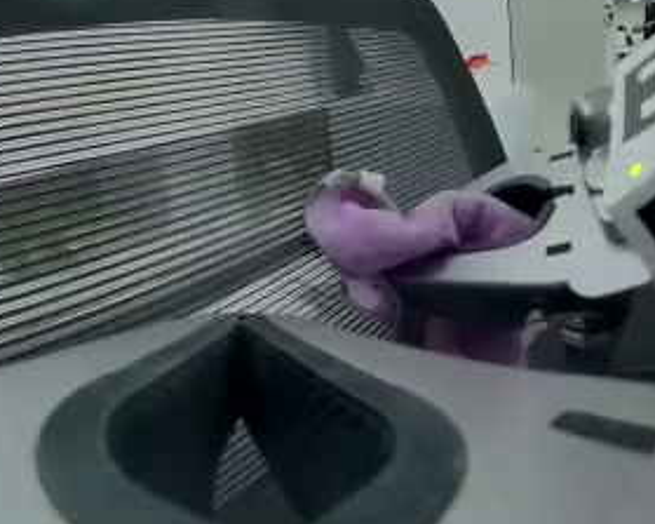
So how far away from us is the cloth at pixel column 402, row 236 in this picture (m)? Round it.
0.18 m
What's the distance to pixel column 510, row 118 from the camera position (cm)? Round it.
45 cm
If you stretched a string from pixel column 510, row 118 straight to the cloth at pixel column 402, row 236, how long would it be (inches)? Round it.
15 in
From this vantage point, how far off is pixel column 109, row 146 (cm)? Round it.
14 cm
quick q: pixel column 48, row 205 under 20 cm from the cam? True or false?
true
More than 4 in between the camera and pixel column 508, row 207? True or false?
true
